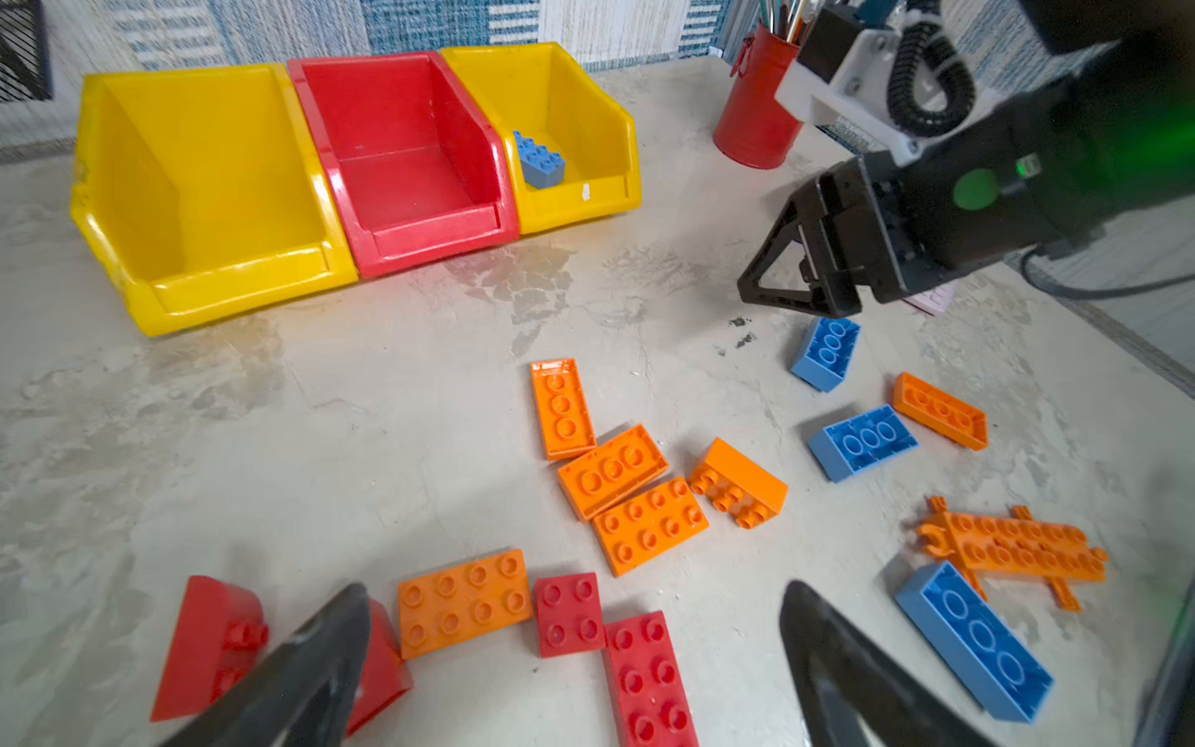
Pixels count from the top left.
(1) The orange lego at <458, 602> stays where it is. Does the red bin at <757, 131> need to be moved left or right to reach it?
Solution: Left.
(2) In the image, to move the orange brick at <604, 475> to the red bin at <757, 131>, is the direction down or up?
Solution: Up.
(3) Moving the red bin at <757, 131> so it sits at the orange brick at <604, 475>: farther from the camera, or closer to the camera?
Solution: Closer.
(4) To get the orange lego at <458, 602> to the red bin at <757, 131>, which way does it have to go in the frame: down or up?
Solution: Up.
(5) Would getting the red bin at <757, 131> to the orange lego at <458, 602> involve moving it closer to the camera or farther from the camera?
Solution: Closer.
